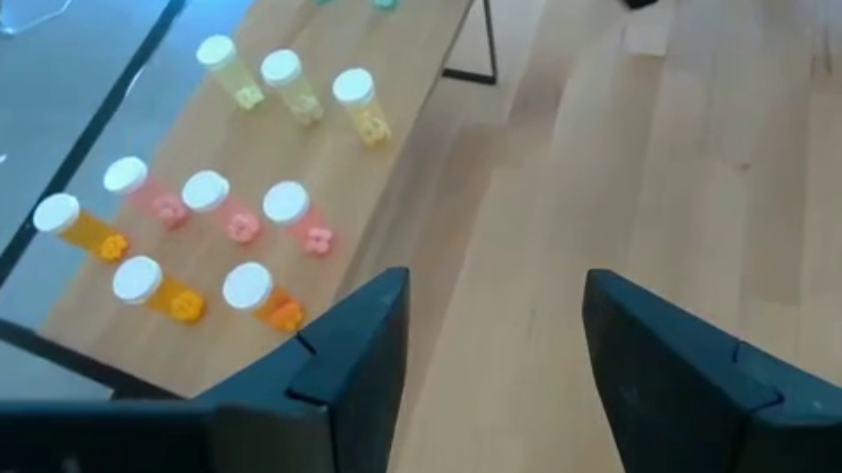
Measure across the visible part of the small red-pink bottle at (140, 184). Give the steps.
True size ≈ 6.4 cm
Edges: (109, 165), (188, 214)
Size in the image = sqrt((188 - 109)^2 + (214 - 165)^2) = 93 px
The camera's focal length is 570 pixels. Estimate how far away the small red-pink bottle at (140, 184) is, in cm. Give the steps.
Depth = focal length * true size / size in the image = 570 * 6.4 / 93 = 39.2 cm
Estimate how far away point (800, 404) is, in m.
0.06
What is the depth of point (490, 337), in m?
0.49
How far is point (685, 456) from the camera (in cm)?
7.0
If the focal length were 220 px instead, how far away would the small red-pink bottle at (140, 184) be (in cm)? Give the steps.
Depth = focal length * true size / size in the image = 220 * 6.4 / 93 = 15.1 cm
